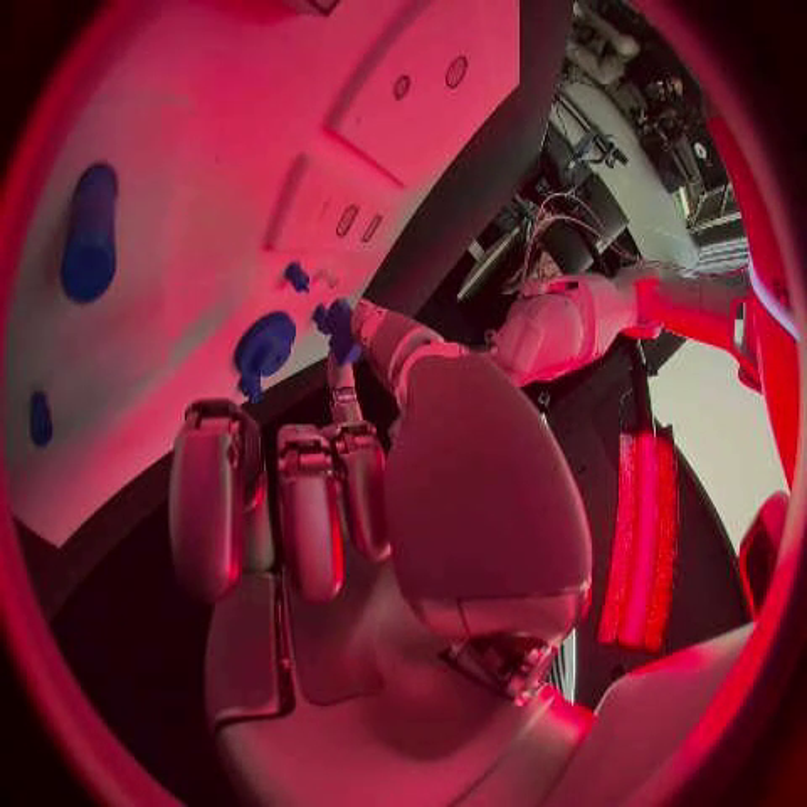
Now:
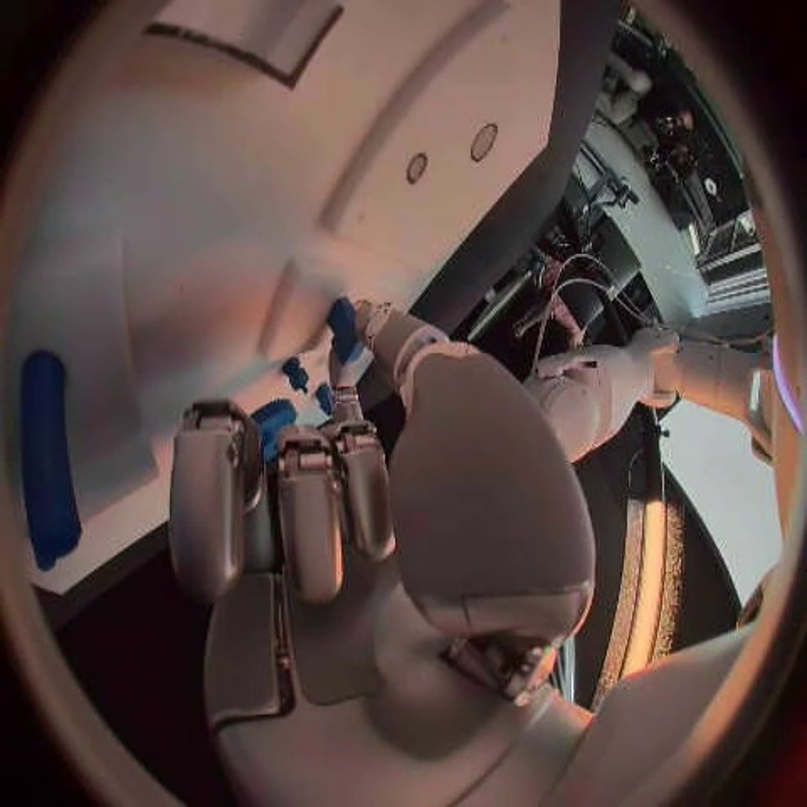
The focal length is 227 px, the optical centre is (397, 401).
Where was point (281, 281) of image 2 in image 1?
[291, 173]
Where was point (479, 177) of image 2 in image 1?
[455, 104]
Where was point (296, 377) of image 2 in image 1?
[298, 280]
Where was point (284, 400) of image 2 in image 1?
[284, 314]
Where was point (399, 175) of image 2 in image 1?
[387, 91]
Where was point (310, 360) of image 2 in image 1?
[311, 268]
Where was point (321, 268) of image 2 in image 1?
[324, 165]
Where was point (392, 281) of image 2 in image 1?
[383, 196]
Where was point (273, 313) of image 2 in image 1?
[281, 203]
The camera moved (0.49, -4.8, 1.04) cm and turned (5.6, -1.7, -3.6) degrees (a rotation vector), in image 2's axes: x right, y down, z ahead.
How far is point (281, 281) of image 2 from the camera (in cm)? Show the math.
Same point in image 1: (291, 173)
Lens distortion: too large to triangulate
Estimated depth ≈ 9.0 cm
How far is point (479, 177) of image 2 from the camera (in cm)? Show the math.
Same point in image 1: (455, 104)
Lens distortion: too large to triangulate
Estimated depth ≈ 11.9 cm
